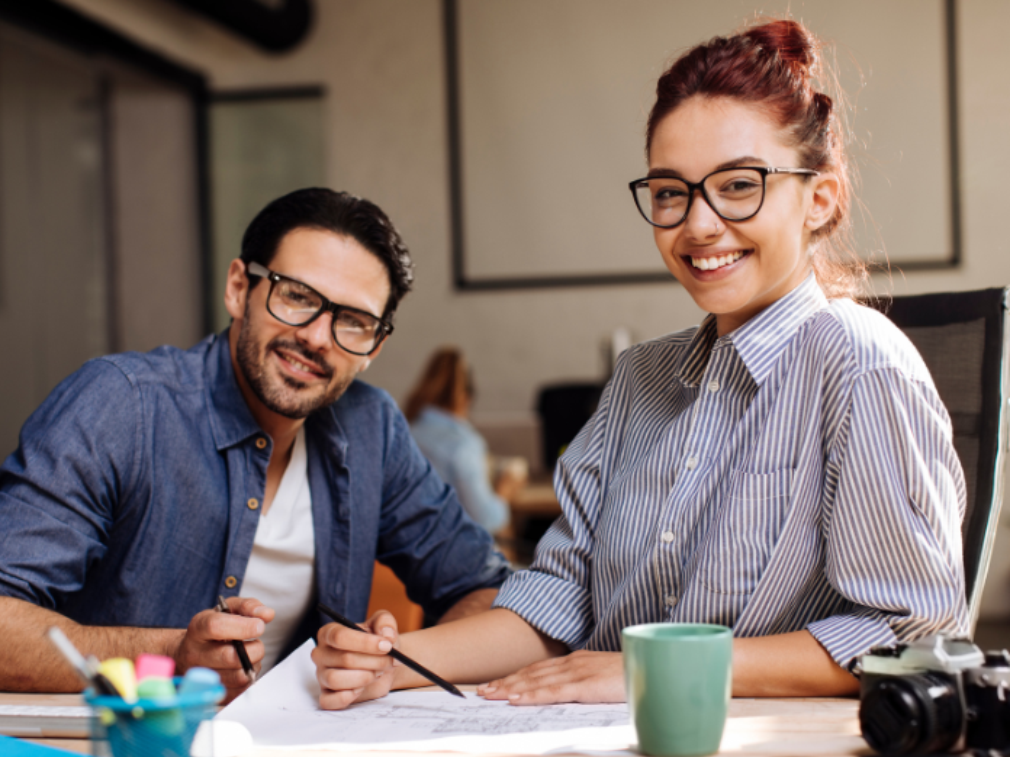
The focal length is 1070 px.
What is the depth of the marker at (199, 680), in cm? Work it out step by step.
Opposite edges: (178, 686), (220, 681)
Real size parallel to the image plane: about 2.6 cm
Size in the image = sqrt((220 - 178)^2 + (686 - 681)^2) = 42 px
Depth = focal length * real size / size in the image = 1070 * 2.6 / 42 = 66.2 cm
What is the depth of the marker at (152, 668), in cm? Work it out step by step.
Opposite edges: (134, 666), (175, 666)
Real size parallel to the image plane: about 2.5 cm
Size in the image = 175 - 134 = 41 px
Depth = focal length * real size / size in the image = 1070 * 2.5 / 41 = 65.2 cm
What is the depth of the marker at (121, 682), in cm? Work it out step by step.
Opposite edges: (101, 661), (136, 699)
Real size parallel to the image plane: about 3.2 cm
Size in the image = sqrt((136 - 101)^2 + (699 - 661)^2) = 52 px
Depth = focal length * real size / size in the image = 1070 * 3.2 / 52 = 65.8 cm
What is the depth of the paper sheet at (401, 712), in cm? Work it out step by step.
Opposite edges: (217, 717), (635, 730)
Real size parallel to the image plane: about 37.4 cm
Size in the image = sqrt((635 - 217)^2 + (730 - 717)^2) = 418 px
Depth = focal length * real size / size in the image = 1070 * 37.4 / 418 = 95.7 cm
